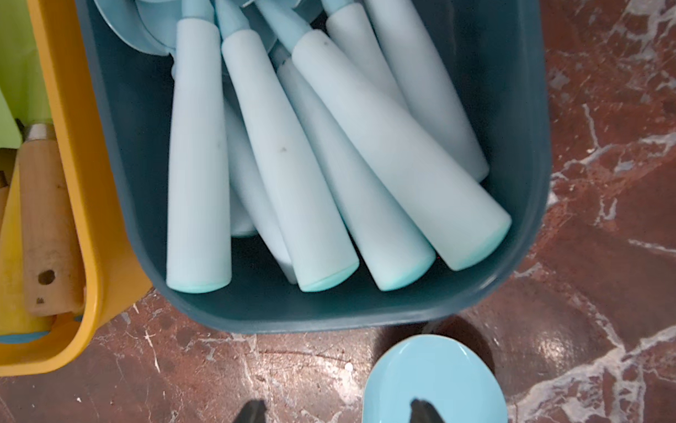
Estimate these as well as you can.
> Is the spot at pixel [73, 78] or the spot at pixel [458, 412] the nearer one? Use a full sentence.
Between the spot at pixel [73, 78] and the spot at pixel [458, 412], the one closer to the camera is the spot at pixel [73, 78].
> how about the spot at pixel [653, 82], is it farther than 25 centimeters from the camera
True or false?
False.
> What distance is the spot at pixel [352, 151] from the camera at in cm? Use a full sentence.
The distance between the camera and the spot at pixel [352, 151] comes out to 14.7 centimeters.
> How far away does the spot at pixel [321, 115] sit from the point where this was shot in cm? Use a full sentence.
The spot at pixel [321, 115] is at a depth of 15.1 centimeters.
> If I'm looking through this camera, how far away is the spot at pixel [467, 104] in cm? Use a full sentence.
The spot at pixel [467, 104] lies at roughly 17.9 centimeters from the camera.
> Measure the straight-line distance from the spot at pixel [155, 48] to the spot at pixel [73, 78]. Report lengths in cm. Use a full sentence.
distance from the spot at pixel [155, 48] to the spot at pixel [73, 78] is roughly 4.0 centimeters
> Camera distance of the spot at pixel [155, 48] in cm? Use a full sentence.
The image puts the spot at pixel [155, 48] at a depth of 16.5 centimeters.
